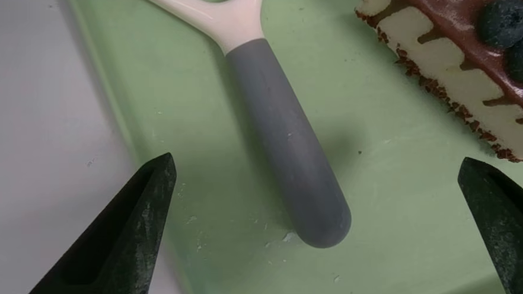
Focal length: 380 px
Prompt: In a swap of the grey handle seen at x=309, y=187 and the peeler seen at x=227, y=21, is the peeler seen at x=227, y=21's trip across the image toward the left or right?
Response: right

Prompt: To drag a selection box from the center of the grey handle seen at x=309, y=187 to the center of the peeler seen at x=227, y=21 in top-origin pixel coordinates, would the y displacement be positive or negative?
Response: negative

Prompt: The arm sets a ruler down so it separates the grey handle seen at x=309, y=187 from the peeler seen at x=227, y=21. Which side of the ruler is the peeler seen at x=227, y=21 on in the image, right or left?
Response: left

